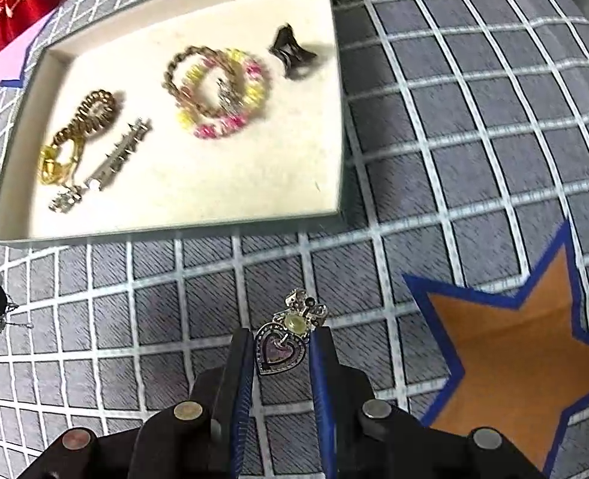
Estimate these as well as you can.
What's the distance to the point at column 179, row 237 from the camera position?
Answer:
21.8 cm
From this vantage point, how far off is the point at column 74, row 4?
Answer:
34.9 cm
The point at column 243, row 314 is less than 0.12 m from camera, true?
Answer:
no
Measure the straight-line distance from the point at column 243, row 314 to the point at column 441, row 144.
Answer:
14.9 cm
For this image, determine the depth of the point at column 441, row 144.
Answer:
19.7 cm
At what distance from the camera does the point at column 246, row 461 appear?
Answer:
18.2 cm
